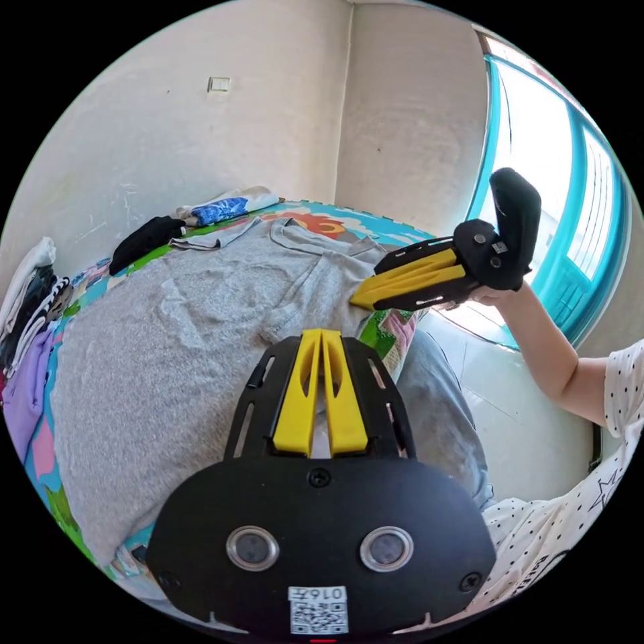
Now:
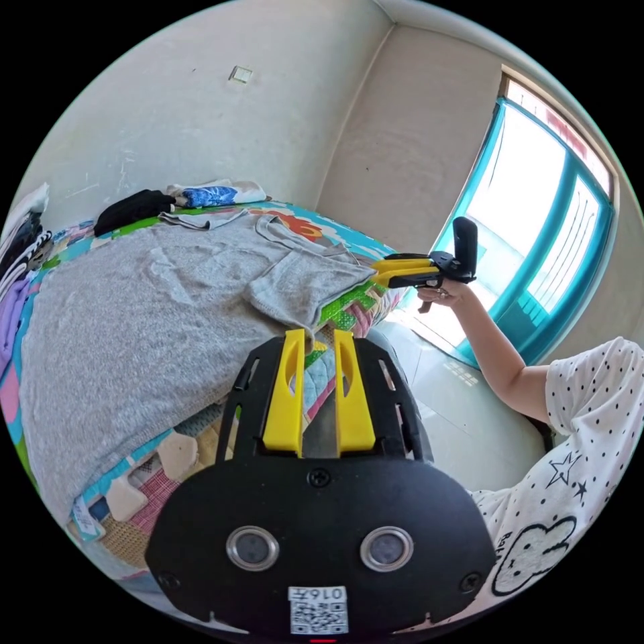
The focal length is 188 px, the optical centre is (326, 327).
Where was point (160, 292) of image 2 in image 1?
[171, 336]
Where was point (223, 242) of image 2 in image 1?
[236, 260]
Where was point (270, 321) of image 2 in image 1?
hidden
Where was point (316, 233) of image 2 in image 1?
[337, 228]
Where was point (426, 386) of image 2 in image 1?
[475, 372]
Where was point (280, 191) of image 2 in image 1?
[293, 190]
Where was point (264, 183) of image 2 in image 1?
[275, 185]
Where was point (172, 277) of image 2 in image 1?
[183, 314]
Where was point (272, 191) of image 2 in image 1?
[284, 192]
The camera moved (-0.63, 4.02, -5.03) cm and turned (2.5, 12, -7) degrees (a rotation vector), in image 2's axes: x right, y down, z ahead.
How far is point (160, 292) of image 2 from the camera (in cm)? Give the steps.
Same point in image 1: (171, 336)
Lens distortion: too large to triangulate
Estimated depth ≈ 19.8 cm
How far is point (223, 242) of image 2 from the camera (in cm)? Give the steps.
Same point in image 1: (236, 260)
Lens distortion: too large to triangulate
Estimated depth ≈ 34.5 cm
